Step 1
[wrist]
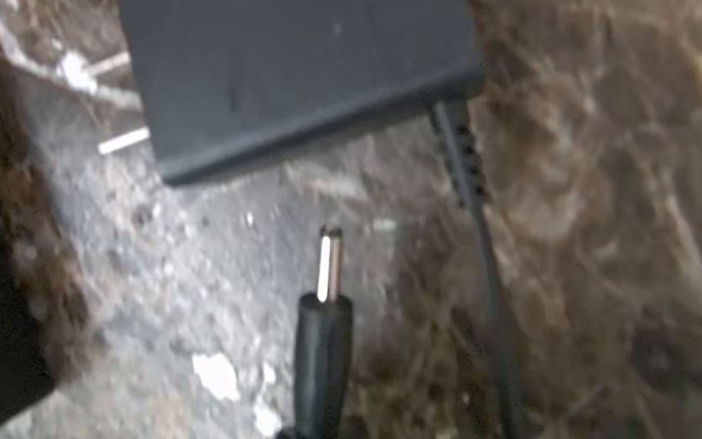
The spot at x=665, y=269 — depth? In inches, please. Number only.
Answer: 3.9
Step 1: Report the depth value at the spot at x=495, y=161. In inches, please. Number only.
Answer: 3.9
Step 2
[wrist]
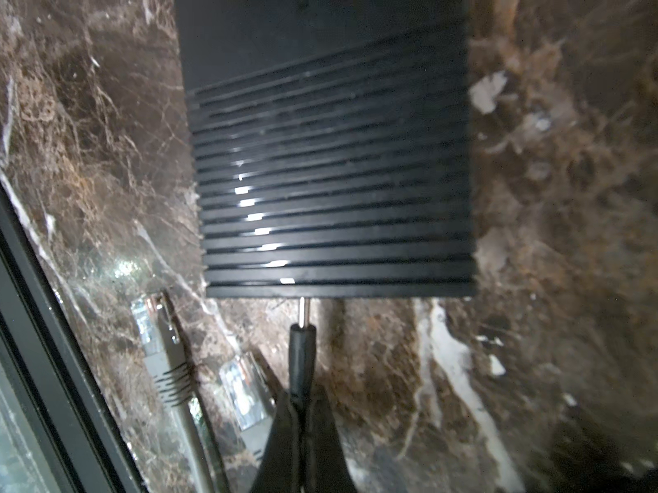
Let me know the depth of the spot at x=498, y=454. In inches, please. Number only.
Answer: 3.5
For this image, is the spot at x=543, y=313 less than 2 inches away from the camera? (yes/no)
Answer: No
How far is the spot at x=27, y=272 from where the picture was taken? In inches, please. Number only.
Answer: 4.9
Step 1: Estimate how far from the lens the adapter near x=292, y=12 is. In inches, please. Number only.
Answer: 3.0
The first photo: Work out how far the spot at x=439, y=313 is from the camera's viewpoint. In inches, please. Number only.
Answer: 4.2
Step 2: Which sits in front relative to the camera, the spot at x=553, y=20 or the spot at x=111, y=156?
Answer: spot at x=553, y=20
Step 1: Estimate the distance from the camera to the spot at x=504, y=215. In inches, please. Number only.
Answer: 4.0
